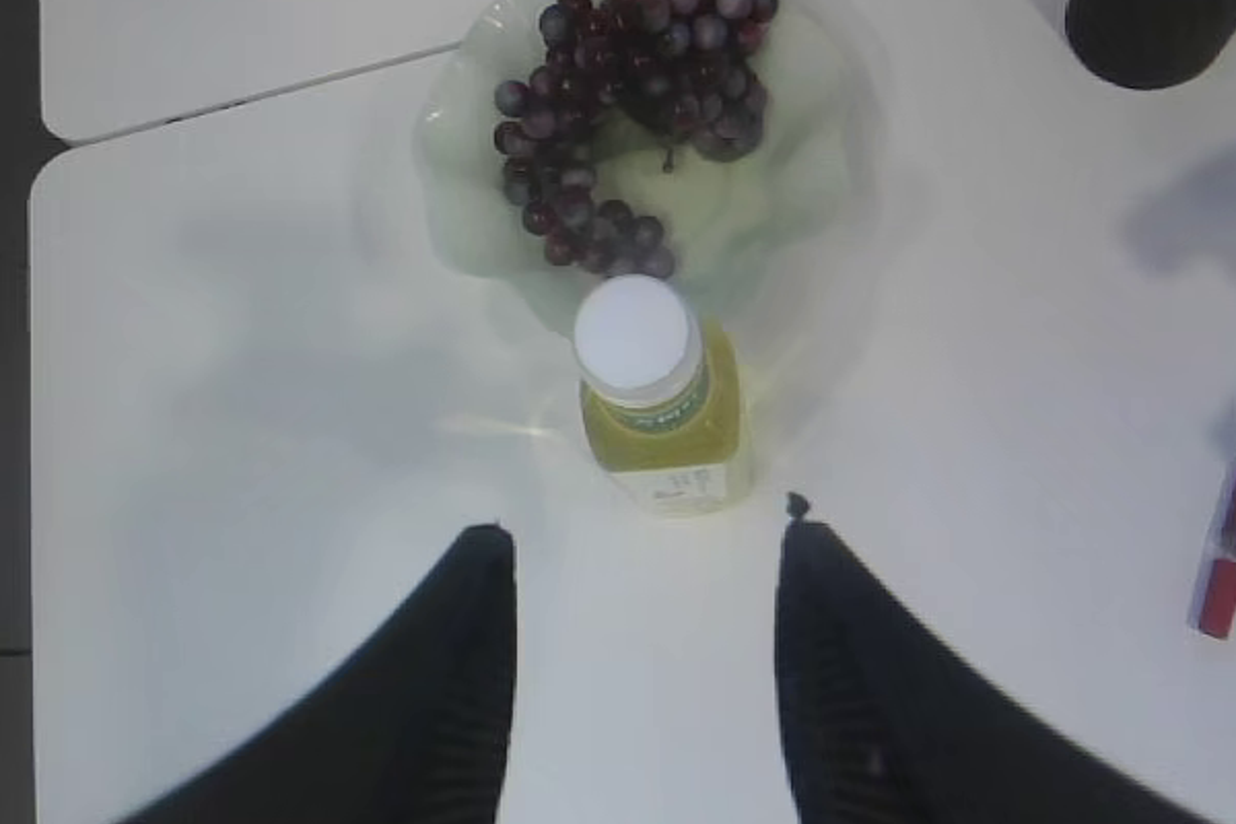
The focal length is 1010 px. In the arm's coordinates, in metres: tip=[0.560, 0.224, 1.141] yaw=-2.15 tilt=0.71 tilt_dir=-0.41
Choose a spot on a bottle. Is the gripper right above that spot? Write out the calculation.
Bottle: at (662, 404)
Going straight down, the gripper lands at: (743, 659)
Offset right in the image ≈ -0.018 m
Offset up in the image ≈ 0.075 m
Image right, in the arm's axes = (cos(yaw), sin(yaw)) = (cos(-2.15), sin(-2.15)) = (-0.547, -0.837)
Image up, in the arm's axes = (-sin(yaw), cos(yaw)) = (0.837, -0.547)
Move = offset right × image right + offset up × image up = -0.018 × (-0.547, -0.837) + 0.075 × (0.837, -0.547) = (0.073, -0.026) m
Target = tip + move = (0.560, 0.224) + (0.073, -0.026) = (0.633, 0.198) m
Length of the move = √(0.073² + (-0.026)²) = 0.077 m
Lined up (within 0.02 m)? 0.077 ≥ 0.02, so no
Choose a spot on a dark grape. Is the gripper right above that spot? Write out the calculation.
Dark grape: at (511, 95)
Going straight down, the gripper lands at: (743, 659)
Offset right in the image ≈ -0.109 m
Offset up in the image ≈ 0.273 m
Image right, in the arm's axes = (cos(yaw), sin(yaw)) = (cos(-2.15), sin(-2.15)) = (-0.547, -0.837)
Image up, in the arm's axes = (-sin(yaw), cos(yaw)) = (0.837, -0.547)
Move = offset right × image right + offset up × image up = -0.109 × (-0.547, -0.837) + 0.273 × (0.837, -0.547) = (0.288, -0.058) m
Target = tip + move = (0.560, 0.224) + (0.288, -0.058) = (0.848, 0.166) m
Length of the move = √(0.288² + (-0.058)²) = 0.294 m
Lined up (within 0.02 m)? 0.294 ≥ 0.02, so no
